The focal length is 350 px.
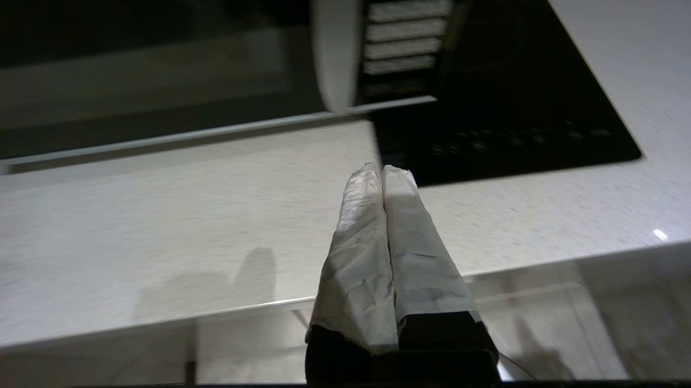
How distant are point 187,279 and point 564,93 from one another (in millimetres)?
481

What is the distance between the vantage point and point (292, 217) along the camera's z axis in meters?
0.361

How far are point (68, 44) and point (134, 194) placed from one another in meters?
0.164

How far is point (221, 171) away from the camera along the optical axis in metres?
0.384

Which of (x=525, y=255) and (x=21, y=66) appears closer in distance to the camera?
(x=21, y=66)

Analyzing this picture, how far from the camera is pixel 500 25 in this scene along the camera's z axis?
0.485m

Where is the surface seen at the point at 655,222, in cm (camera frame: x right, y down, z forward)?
(31.8, 2.4, 35.7)

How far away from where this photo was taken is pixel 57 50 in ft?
0.818

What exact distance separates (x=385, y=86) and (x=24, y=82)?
1.000 ft

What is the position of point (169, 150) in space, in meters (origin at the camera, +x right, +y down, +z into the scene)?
(-0.201, -0.055, 0.395)

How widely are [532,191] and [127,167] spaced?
17.38 inches

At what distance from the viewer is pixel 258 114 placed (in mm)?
352

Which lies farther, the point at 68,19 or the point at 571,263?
the point at 571,263

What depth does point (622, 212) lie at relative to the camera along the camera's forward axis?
36.2 cm

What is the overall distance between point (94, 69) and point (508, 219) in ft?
1.286

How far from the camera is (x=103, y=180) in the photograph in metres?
0.377

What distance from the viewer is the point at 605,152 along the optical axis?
39.3 centimetres

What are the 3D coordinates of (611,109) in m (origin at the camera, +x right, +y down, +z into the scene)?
(0.321, -0.108, 0.420)

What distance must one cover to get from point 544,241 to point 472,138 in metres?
0.133

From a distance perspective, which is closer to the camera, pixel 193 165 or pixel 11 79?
pixel 11 79

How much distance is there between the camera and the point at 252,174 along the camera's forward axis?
0.382m
